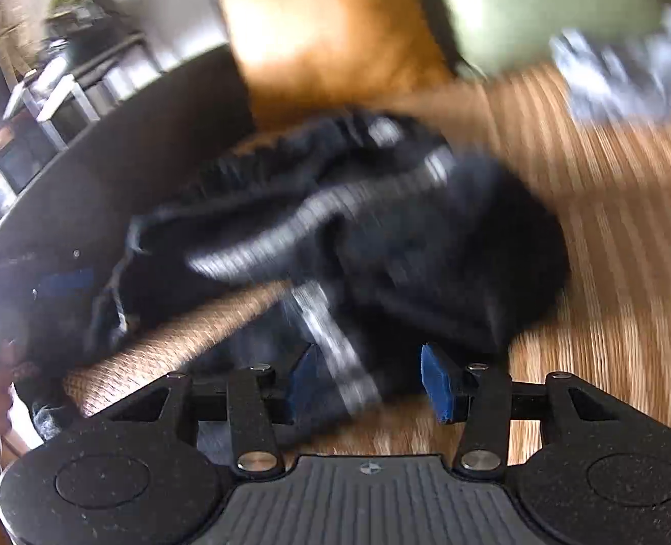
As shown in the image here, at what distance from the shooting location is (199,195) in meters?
0.45

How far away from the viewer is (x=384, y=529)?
0.04 meters

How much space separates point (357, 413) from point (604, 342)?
13.4 centimetres

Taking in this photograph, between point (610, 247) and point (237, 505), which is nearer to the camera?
point (237, 505)

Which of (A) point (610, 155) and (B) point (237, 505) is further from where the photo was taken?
(A) point (610, 155)

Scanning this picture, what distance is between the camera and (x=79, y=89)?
74.8cm

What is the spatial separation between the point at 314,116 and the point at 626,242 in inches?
22.73

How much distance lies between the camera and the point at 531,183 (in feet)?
0.86

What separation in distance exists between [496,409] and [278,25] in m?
0.68

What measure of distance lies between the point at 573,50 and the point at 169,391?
18.53 inches

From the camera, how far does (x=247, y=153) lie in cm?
45.6

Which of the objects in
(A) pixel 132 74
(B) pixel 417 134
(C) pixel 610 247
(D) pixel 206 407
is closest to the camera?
(D) pixel 206 407

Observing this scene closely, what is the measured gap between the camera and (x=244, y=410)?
7.6 cm

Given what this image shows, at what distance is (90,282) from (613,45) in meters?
0.86

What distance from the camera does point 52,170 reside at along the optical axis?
0.51m

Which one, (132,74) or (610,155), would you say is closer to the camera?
(610,155)

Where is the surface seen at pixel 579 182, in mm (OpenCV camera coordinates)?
(182, -68, 239)

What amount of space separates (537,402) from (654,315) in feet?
0.45

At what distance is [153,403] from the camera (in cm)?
7.9

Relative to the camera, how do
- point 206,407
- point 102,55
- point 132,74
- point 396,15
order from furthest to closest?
point 132,74 > point 102,55 > point 396,15 > point 206,407

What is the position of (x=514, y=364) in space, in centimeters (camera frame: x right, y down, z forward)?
(9.1, 4.8, 17.6)

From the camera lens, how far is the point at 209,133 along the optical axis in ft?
2.49

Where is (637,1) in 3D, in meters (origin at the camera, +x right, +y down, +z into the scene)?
(0.409, -0.385, 0.295)
